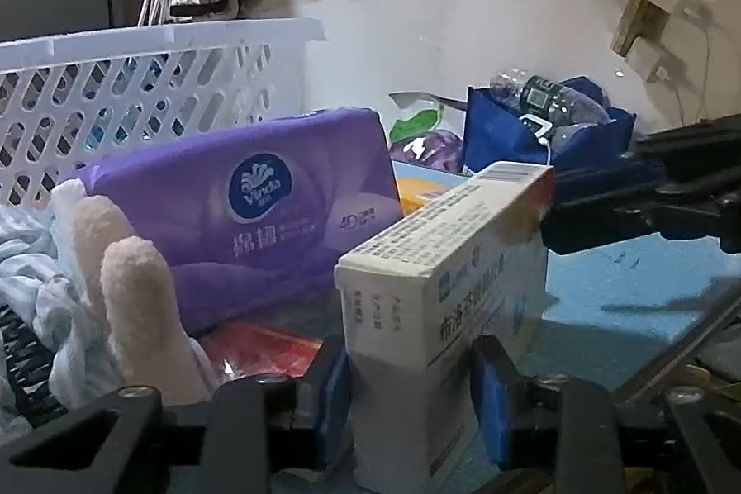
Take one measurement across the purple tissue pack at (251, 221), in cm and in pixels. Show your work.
Actual size ≈ 6.5 cm
Endpoints: (223, 129), (276, 303)
Size in the image = sqrt((276 - 223)^2 + (303 - 129)^2) = 182 px
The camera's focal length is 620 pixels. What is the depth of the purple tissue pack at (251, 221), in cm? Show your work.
Depth = focal length * actual size / size in the image = 620 * 6.5 / 182 = 22.1 cm
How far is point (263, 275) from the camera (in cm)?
21.3
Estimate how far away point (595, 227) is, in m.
0.219
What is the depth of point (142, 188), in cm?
18.8
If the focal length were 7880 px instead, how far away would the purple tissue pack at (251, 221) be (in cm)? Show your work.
Depth = focal length * actual size / size in the image = 7880 * 6.5 / 182 = 281.4 cm
